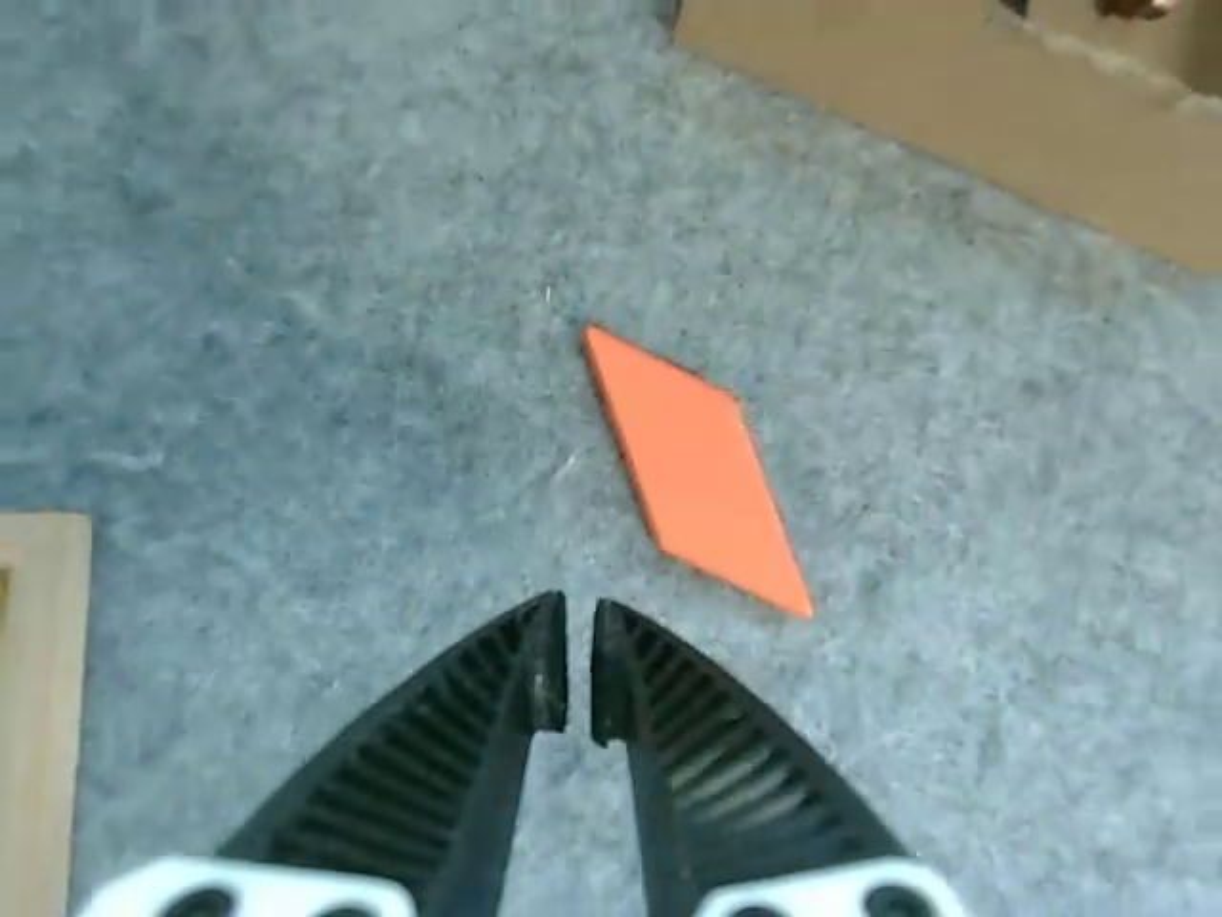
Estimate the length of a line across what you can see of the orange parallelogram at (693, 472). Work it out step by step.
Real span ≈ 2.7 cm
Edge pixels: (636, 494), (754, 450)
Apparent span = sqrt((754 - 636)^2 + (494 - 450)^2) = 126 px
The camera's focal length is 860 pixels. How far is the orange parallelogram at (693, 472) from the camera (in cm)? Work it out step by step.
Depth = focal length * real span / apparent span = 860 * 2.7 / 126 = 18.4 cm
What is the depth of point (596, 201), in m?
0.19
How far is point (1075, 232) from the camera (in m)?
0.21
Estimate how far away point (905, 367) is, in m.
0.20
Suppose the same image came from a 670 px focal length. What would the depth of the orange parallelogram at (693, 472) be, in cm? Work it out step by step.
Depth = focal length * real span / apparent span = 670 * 2.7 / 126 = 14.4 cm
